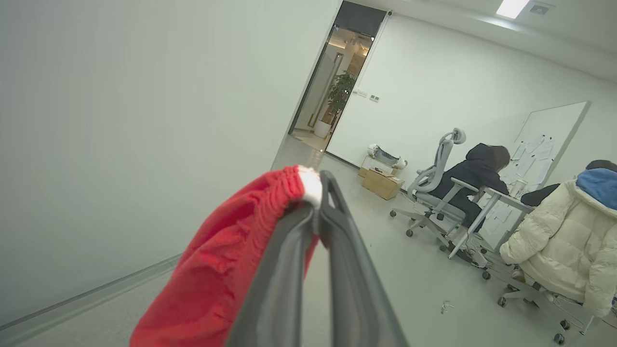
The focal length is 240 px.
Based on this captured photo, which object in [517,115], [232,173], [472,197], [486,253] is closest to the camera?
[232,173]

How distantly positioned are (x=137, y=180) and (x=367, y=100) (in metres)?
3.759

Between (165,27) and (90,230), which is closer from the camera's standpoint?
(165,27)

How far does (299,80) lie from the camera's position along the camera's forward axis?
1.069 m

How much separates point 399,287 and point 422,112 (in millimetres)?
2890

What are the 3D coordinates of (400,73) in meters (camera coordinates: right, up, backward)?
(1.442, 1.458, -3.696)

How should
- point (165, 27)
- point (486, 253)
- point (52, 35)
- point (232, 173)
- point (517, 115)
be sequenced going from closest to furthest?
point (52, 35)
point (165, 27)
point (232, 173)
point (486, 253)
point (517, 115)

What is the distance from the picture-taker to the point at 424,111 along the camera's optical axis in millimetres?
3592

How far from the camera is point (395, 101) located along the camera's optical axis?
3.741 m

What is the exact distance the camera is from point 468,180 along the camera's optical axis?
7.359 ft

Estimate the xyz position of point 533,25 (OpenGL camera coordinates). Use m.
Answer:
(2.682, 1.695, -2.677)

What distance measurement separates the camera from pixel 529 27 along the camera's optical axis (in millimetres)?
2722

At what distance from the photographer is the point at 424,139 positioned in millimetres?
3609

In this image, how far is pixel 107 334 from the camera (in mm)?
337

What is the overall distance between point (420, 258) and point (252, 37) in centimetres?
209.5

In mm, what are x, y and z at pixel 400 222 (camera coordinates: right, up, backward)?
(1005, -618, -2582)

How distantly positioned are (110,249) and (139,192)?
0.188 m

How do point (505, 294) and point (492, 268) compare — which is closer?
point (505, 294)

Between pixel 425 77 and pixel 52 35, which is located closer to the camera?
pixel 52 35

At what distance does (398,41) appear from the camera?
3.685 metres

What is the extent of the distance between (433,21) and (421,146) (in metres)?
1.857

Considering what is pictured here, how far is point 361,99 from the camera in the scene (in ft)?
12.948

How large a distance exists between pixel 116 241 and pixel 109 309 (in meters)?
0.353
